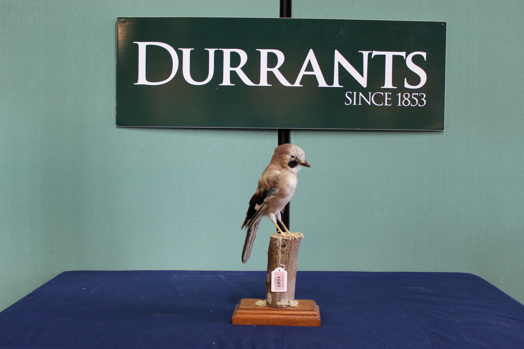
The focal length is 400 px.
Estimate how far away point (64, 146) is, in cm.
129.2
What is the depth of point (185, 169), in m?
1.30
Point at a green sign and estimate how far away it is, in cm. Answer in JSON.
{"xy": [281, 72], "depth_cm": 125.4}
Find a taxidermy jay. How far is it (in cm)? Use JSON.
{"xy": [273, 193], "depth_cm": 92.8}
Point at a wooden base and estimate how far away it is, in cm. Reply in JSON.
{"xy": [276, 314], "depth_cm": 91.6}
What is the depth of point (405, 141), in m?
1.28
